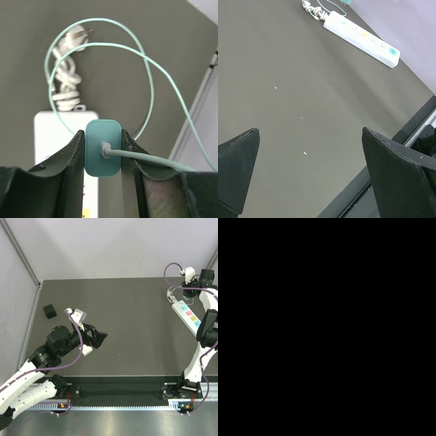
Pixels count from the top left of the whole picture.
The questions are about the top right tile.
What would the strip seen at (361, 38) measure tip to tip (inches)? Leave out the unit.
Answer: 12.0
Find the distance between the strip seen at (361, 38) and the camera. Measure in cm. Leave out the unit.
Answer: 63.5
